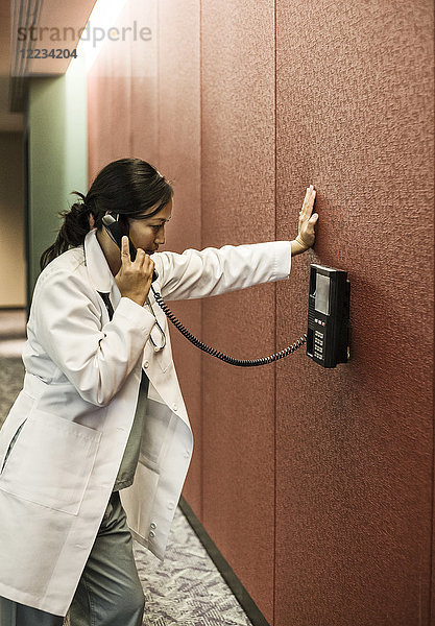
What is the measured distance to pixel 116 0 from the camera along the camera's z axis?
9.73 feet

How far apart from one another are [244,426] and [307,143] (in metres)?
1.00

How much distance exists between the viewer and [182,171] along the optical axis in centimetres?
330

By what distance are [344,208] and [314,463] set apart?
652 mm

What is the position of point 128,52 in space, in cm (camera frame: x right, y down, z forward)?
(-36, -105, 331)

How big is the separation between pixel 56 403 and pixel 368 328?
0.73 meters

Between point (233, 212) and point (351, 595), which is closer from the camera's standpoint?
point (351, 595)

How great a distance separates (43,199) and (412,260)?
1.95 m

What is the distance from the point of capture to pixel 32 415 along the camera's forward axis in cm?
189

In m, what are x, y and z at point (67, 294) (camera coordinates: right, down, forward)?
(-0.33, -0.04, 1.82)

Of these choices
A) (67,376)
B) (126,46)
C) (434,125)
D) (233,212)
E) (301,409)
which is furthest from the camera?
(126,46)

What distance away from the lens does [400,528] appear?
1.58m

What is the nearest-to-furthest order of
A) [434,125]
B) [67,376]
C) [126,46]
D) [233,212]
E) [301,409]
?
[434,125], [67,376], [301,409], [233,212], [126,46]

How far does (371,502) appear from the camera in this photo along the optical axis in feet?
5.63

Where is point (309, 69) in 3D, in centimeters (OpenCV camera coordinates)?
(22, -59, 199)

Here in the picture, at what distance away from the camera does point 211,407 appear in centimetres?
305

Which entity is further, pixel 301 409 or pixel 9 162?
pixel 9 162

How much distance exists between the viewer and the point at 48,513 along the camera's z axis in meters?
1.88

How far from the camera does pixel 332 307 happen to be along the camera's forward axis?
71.1 inches

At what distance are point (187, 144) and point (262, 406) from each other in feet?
4.08

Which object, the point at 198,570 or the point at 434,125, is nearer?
the point at 434,125

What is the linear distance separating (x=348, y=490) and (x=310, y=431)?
26 cm

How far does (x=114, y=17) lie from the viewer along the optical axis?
3107 millimetres
